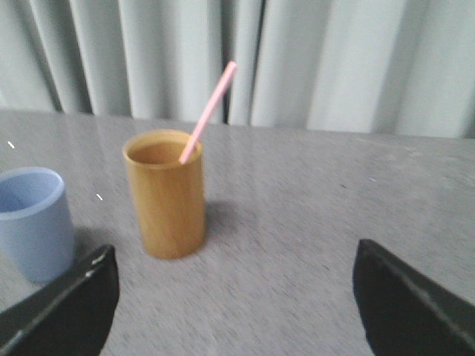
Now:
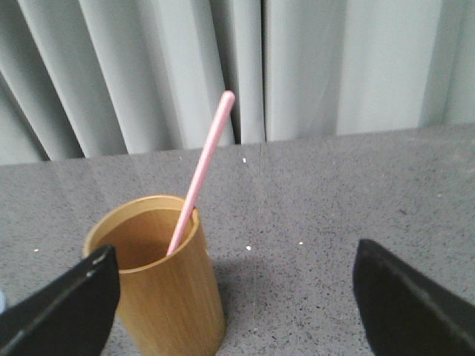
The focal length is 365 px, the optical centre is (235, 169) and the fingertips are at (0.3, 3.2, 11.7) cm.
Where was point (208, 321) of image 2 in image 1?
[196, 224]
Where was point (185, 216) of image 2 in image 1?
[192, 145]
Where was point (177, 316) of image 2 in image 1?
[178, 211]
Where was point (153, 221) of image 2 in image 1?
[165, 149]
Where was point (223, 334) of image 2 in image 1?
[202, 239]
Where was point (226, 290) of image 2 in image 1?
[207, 217]
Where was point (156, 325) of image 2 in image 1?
[163, 212]
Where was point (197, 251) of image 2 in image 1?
[198, 171]
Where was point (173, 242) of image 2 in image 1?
[183, 156]
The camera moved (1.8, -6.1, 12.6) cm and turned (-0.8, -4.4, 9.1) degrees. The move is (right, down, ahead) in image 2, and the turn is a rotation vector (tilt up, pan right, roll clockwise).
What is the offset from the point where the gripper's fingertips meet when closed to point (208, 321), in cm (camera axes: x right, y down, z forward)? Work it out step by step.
In image 1: (196, 224)
Lens distortion: small
Without the rotation = (196, 224) rotated by (0.8, 4.4, -9.1) degrees = (233, 222)
Disparity in y = 222 - 321 = -99 px
Pixels from centre = 222 - 169 = 53 px
Depth = (focal length * move down - pixels from centre * move ahead) / disparity = (365 * (-6.1) - 53 * 12.6) / (-99) = (-2226.5 - 667.8) / (-99) = -2894.3 / (-99) = 29.2 cm
Right of the camera = (x - centre x) * depth / focal length = (208 - 235) * 29.2 / 365 = -2.2 cm
Down from the camera = (y - centre y) * depth / focal length = (321 - 169) * 29.2 / 365 = 12.2 cm
Offset = (right, down, depth) - fingertips = (-2.2, 12.2, 29.2) - (0.3, 3.2, 11.7) = (-2.5, 9.0, 17.5) cm
Between the fingers? no
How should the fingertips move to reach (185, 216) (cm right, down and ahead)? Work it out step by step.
In image 1: (192, 145)
Lens distortion: small
Without the rotation = (192, 145) rotated by (0.8, 4.4, -9.1) degrees = (216, 145)
Disparity in y = 145 - 216 = -71 px
Pixels from centre = 145 - 169 = -24 px
Depth = (focal length * move down - pixels from centre * move ahead) / disparity = (365 * (-6.1) - (-24) * 12.6) / (-71) = (-2226.5 - (-302.4)) / (-71) = -1924.1 / (-71) = 27.1 cm
Right of the camera = (x - centre x) * depth / focal length = (185 - 235) * 27.1 / 365 = -3.7 cm
Down from the camera = (y - centre y) * depth / focal length = (216 - 169) * 27.1 / 365 = 3.5 cm
Offset = (right, down, depth) - fingertips = (-3.7, 3.5, 27.1) - (0.3, 3.2, 11.7) = (-4.0, 0.3, 15.4) cm
Between the fingers? no
